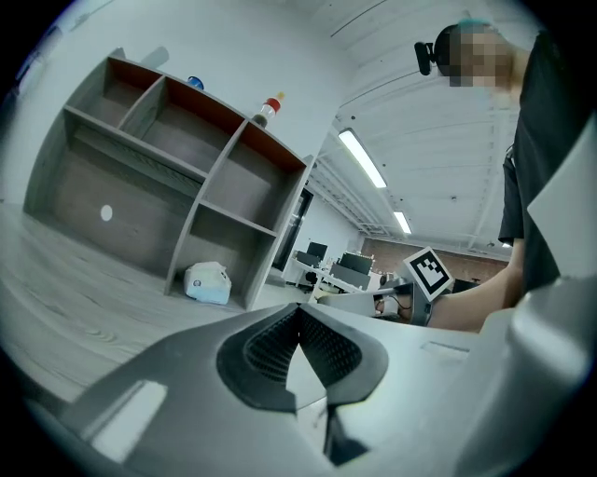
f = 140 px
the bottle at [268, 109] z-depth ... 1.3 feet
distance from camera to the spot at [401, 205] ... 9.5 feet
distance from camera to the spot at [243, 187] ... 1.6 feet
